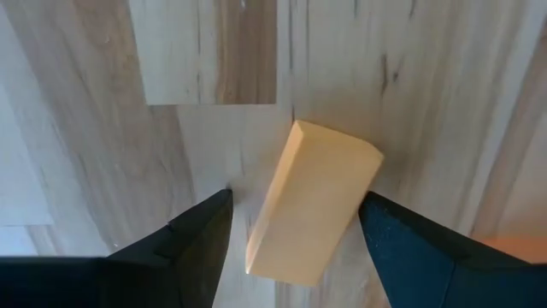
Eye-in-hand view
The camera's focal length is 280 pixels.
Where does the tan block at <313, 203> sit laterally compared with the fingertips?
0.3 cm to the right
How far into the scene is the tan block at <313, 203>, counting from the camera?
around 9.7 cm
how far up or down should you move the gripper, in its own frame, to line up on the tan block at <313, 203>?
0.6 cm up
